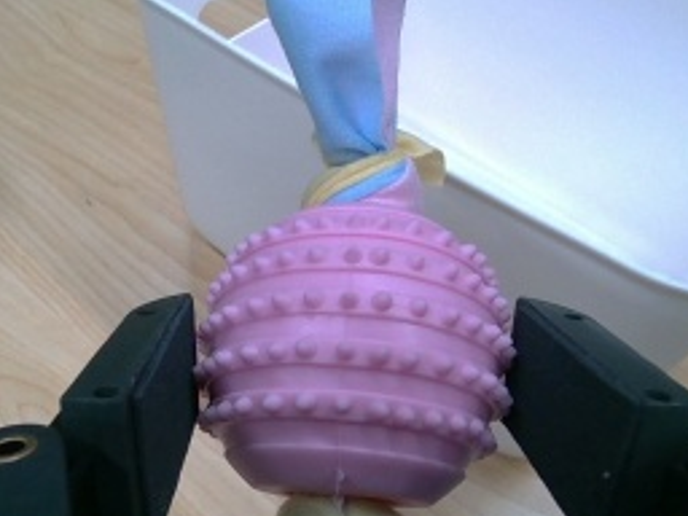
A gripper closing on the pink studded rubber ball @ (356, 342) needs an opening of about 5.0 centimetres.
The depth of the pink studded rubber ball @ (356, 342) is 8.0 centimetres.
